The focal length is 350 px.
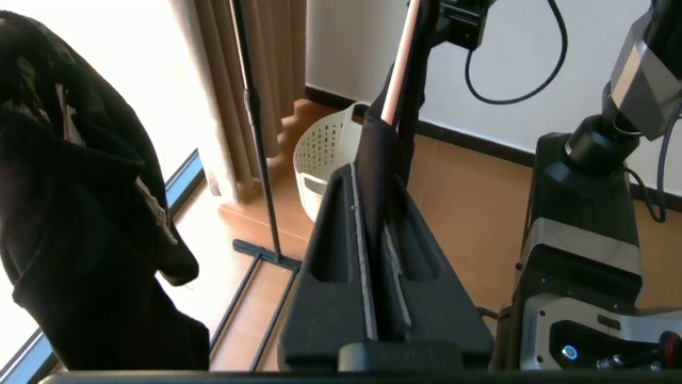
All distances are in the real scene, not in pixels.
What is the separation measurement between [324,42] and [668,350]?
5.479 feet

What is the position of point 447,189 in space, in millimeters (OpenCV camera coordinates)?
(518, -11, 1637)

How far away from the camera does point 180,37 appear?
0.948m

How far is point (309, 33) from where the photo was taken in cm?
169.4

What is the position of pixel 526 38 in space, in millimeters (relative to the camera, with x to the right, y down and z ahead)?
(749, -603, 1354)

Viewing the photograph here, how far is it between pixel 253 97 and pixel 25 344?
3.810 feet

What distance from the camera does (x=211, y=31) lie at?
96.7cm

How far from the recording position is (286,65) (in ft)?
4.894

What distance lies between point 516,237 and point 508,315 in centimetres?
106.8

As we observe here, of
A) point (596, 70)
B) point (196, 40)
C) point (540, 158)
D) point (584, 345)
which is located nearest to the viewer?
point (584, 345)

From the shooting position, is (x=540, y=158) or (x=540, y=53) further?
(x=540, y=53)

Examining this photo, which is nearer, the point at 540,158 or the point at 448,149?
the point at 540,158

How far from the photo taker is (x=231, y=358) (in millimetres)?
1158

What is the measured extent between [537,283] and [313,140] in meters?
1.074

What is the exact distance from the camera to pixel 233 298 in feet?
4.191

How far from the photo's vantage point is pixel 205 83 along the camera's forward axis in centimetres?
103.4

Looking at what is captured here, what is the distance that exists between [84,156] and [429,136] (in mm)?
1701

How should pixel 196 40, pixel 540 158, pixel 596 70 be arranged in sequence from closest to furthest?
pixel 540 158 → pixel 196 40 → pixel 596 70

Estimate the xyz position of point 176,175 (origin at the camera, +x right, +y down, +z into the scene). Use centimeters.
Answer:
(-69.7, -7.0, 149.2)

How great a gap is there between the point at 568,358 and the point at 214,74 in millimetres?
1076

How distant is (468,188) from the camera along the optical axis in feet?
5.401

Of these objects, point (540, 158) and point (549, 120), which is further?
point (549, 120)

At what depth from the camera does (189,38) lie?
3.099 feet
